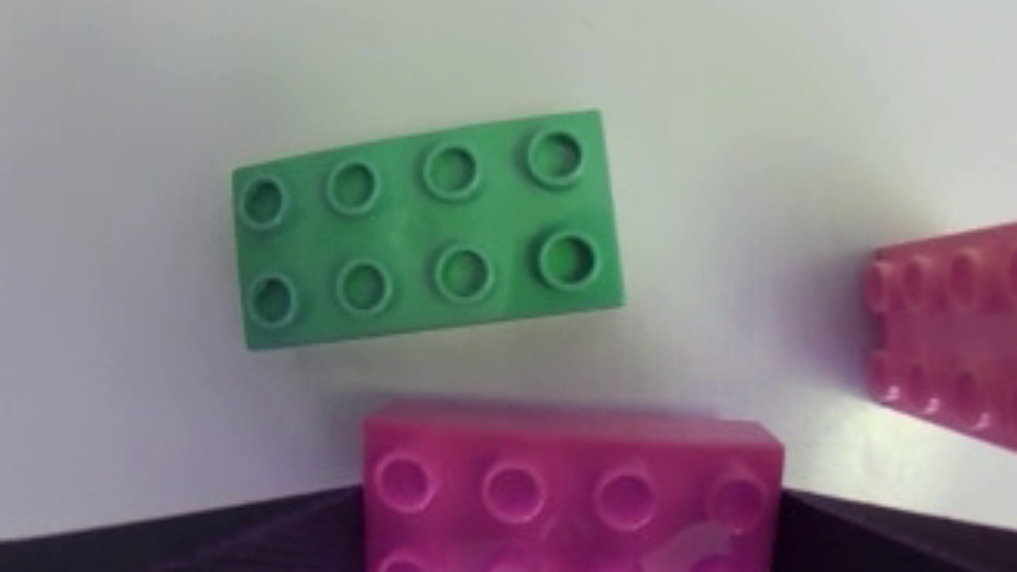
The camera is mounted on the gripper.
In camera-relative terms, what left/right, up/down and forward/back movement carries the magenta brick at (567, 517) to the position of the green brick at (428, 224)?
22 mm to the left, then 45 mm up, then 4 mm forward.
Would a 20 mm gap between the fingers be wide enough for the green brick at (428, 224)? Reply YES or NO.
NO.
